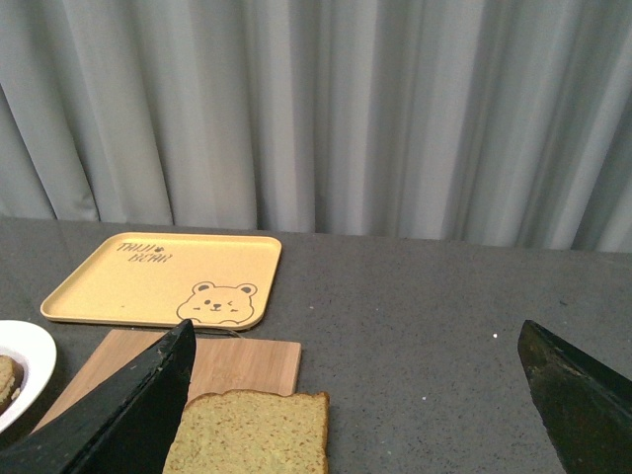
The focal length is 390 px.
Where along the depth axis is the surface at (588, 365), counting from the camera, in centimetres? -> 8.0 centimetres.
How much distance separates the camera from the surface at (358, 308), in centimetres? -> 55.0 centimetres.
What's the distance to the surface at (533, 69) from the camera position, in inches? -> 22.7 inches.
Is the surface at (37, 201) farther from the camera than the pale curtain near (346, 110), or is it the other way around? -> The surface at (37, 201).
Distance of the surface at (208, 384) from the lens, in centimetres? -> 42.0 centimetres.
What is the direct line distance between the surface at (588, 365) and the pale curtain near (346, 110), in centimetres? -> 61.7 centimetres.
